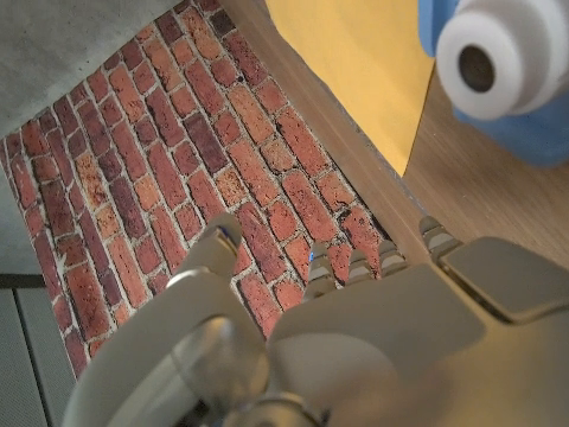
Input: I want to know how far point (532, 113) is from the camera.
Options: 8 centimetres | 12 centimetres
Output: 8 centimetres
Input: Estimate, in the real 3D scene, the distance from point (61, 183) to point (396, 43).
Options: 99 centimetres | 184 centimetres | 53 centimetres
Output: 99 centimetres
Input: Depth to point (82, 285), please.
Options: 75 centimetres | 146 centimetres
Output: 75 centimetres
